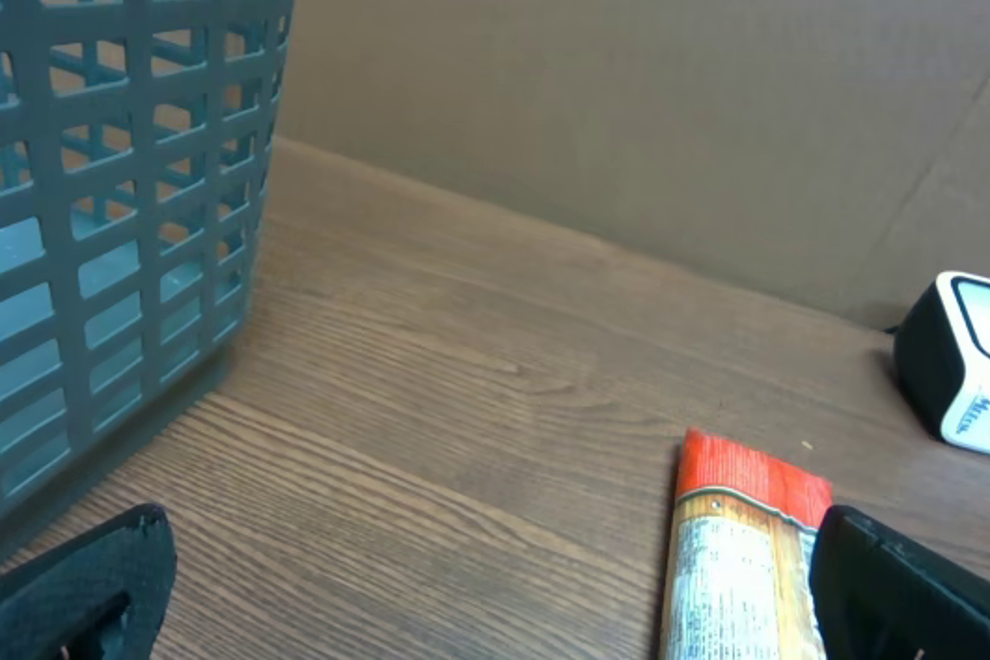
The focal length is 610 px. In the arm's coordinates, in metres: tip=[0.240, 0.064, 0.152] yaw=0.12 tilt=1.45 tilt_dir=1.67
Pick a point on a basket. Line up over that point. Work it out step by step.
Basket: pixel (81, 101)
Spot straight below the gripper: below the picture
Offset right in the picture ~ -0.122 m
Offset up in the picture ~ 0.117 m
Picture right, in the arm's axes = (cos(yaw), sin(yaw)) = (cos(0.12), sin(0.12)) = (0.993, 0.120)
Picture up, in the arm's axes = (-sin(yaw), cos(yaw)) = (-0.120, 0.993)
Move = offset right * picture right + offset up * picture up = -0.122 * (0.993, 0.120) + 0.117 * (-0.120, 0.993) = (-0.135, 0.102) m
Target = tip + move = (0.240, 0.064) + (-0.135, 0.102) = (0.105, 0.166) m
Length of the move = sqrt((-0.135)**2 + 0.102**2) = 0.169 m
Lined up already (within 0.02 m)? 0.169 >= 0.02, so no
